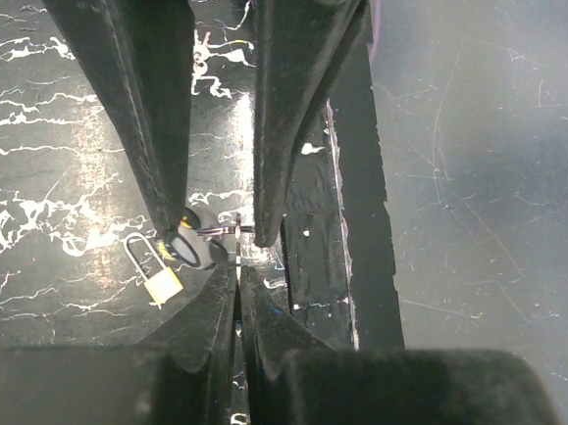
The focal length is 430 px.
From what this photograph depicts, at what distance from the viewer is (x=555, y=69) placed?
0.551 metres

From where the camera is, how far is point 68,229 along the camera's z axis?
15.36 inches

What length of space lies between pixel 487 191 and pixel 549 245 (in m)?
0.103

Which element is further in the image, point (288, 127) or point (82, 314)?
point (82, 314)

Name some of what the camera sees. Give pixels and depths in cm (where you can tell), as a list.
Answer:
- key (223, 231)
- brass padlock (153, 273): 40.8 cm

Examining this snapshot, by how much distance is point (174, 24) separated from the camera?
0.413 feet

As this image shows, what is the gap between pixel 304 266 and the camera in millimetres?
449

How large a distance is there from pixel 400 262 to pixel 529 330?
0.179 meters

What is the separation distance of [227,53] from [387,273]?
291mm

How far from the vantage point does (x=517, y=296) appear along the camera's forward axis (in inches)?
20.09

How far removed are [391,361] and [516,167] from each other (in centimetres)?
56.0

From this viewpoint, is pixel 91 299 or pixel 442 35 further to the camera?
pixel 442 35

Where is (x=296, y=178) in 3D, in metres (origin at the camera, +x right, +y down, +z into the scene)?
(0.012, -0.036, 0.455)

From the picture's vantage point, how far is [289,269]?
446 mm

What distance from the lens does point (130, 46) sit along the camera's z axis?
0.096 meters

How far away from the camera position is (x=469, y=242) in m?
0.500

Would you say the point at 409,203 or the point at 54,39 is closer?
the point at 54,39

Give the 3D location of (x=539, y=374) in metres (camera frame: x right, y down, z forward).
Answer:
(0.292, 0.187, 0.510)
